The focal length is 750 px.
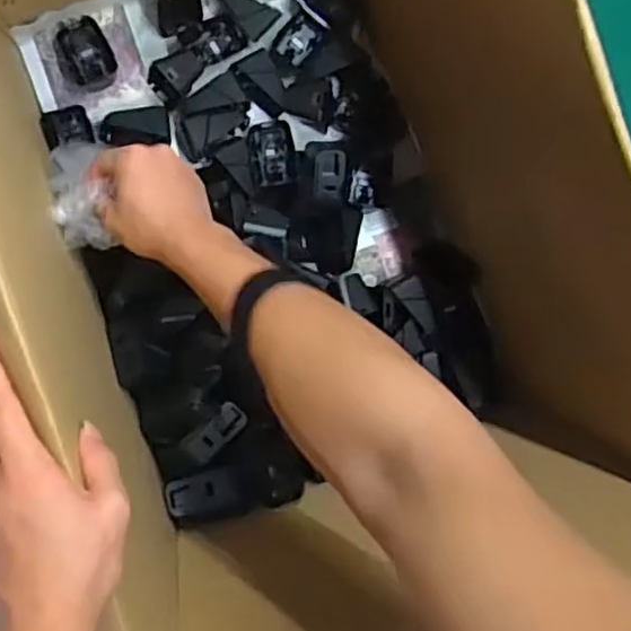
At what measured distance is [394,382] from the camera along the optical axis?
38.7cm

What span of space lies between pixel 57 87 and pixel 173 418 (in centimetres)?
35.3

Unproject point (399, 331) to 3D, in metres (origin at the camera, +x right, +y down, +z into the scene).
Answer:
(0.083, 0.012, 0.807)

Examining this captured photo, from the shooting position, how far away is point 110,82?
2.333ft

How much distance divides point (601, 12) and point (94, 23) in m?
0.557

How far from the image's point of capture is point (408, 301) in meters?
0.802

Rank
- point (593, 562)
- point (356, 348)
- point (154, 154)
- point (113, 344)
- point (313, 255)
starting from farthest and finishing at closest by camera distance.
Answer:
1. point (313, 255)
2. point (113, 344)
3. point (154, 154)
4. point (356, 348)
5. point (593, 562)

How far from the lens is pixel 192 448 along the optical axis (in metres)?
0.739

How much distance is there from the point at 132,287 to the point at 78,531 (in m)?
0.321

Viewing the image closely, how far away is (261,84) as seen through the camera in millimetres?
728

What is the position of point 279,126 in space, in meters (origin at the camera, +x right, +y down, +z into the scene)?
(-0.039, -0.199, 0.763)

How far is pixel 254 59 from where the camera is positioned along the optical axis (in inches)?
28.74

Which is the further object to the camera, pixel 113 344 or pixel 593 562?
pixel 113 344

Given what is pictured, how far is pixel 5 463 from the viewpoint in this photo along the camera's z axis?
0.402 m

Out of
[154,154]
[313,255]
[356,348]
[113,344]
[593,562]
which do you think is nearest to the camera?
[593,562]

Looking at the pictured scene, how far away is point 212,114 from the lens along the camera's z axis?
72.2 centimetres

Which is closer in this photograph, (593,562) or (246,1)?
(593,562)

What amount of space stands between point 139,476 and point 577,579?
0.498 meters

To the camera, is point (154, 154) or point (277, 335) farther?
point (154, 154)

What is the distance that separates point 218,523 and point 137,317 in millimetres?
215

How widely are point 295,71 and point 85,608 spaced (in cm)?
54.2

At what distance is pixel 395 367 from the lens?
0.393 metres

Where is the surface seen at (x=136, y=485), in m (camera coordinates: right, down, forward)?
(-0.167, 0.152, 0.700)
